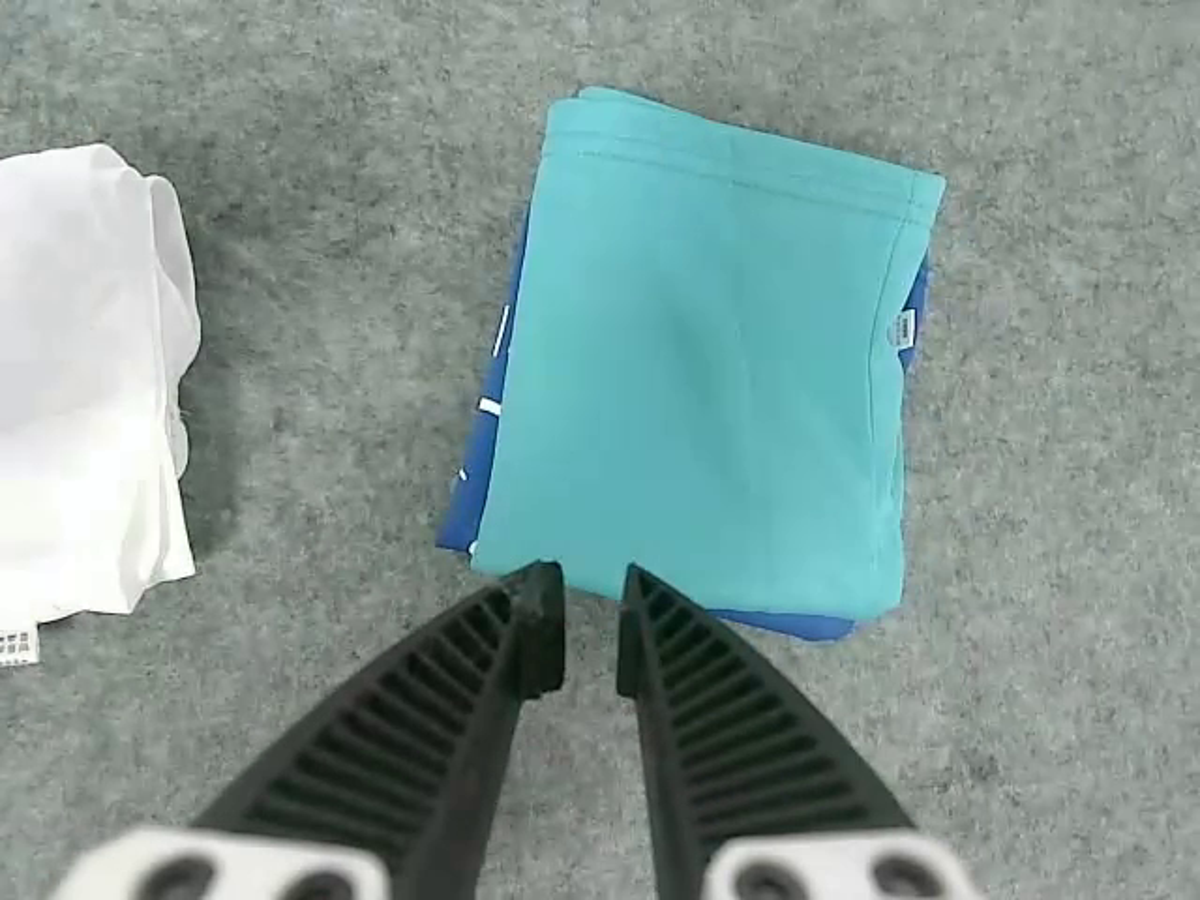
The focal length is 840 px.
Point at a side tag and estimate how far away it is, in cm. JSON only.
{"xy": [900, 332], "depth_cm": 29.8}
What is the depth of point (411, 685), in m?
0.101
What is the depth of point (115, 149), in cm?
28.9
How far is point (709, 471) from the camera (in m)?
0.283
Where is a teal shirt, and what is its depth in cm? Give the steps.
Location: (722, 375)
Opposite edges: (500, 318), (900, 422)
Span in the image = sqrt((900 - 500)**2 + (422 - 318)**2) = 413 px
Physical span ~ 14.3 cm
Depth = focal length * physical span / span in the image = 840 * 14.3 / 413 = 29.1 cm
